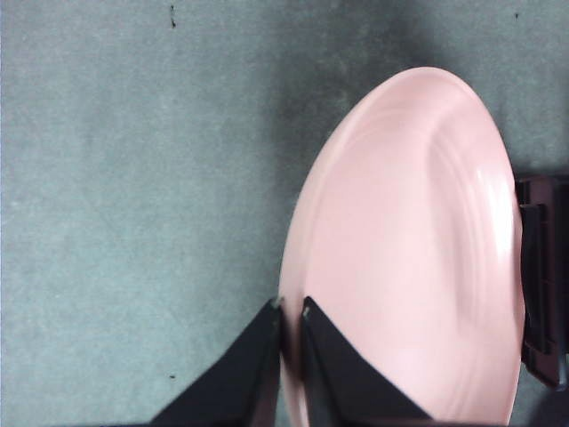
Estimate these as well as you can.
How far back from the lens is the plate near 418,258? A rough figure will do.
Roughly 8 in.
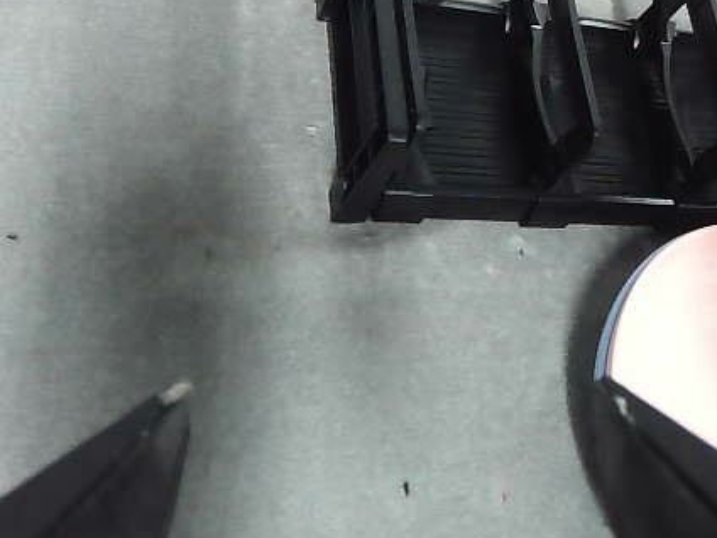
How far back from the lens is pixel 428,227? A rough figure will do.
Roughly 14 in.
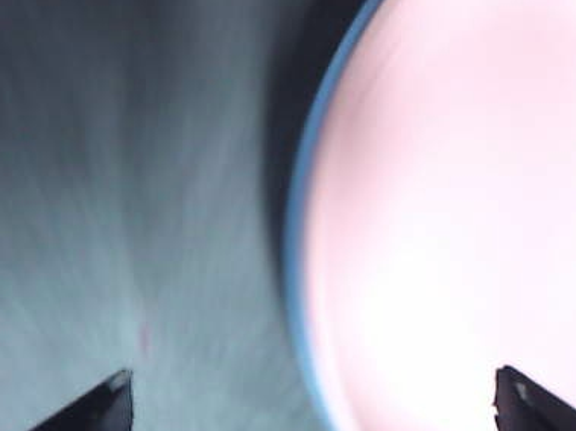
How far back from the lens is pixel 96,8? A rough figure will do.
Roughly 7 in.
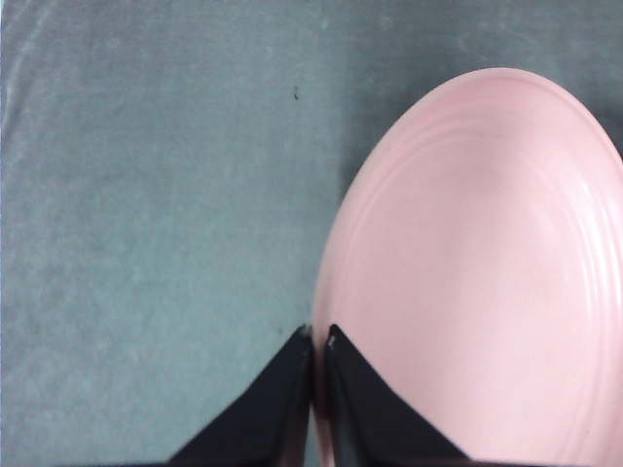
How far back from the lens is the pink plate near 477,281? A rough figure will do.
Roughly 7 in.
